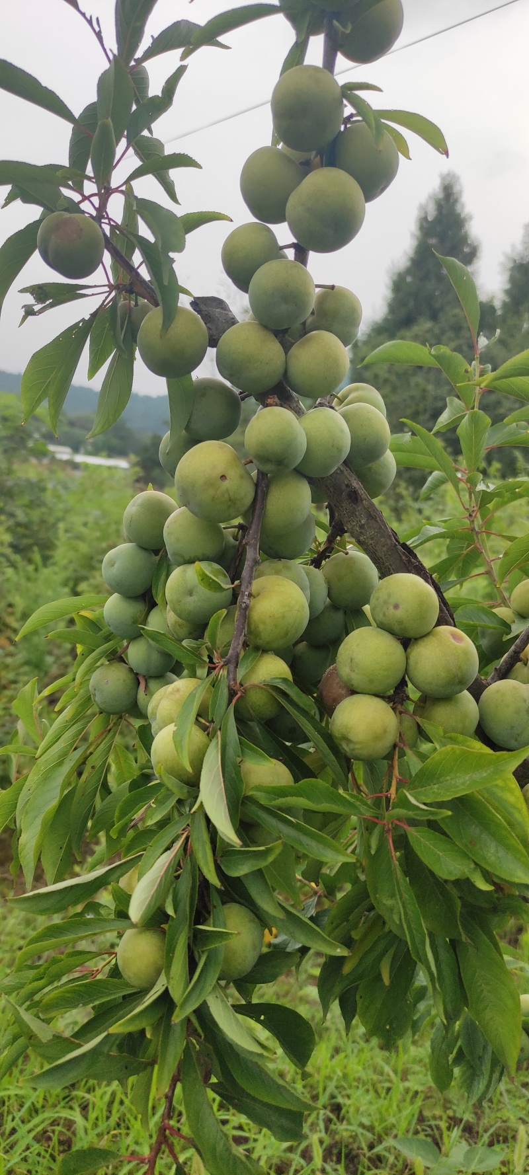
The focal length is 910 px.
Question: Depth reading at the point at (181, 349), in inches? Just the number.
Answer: 18.9

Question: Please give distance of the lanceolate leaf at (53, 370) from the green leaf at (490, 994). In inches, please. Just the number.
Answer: 16.2

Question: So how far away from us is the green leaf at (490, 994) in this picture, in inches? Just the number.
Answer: 17.8

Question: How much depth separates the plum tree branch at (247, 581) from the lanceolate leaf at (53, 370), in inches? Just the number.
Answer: 2.9

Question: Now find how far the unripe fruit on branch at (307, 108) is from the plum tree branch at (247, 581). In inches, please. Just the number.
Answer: 9.5

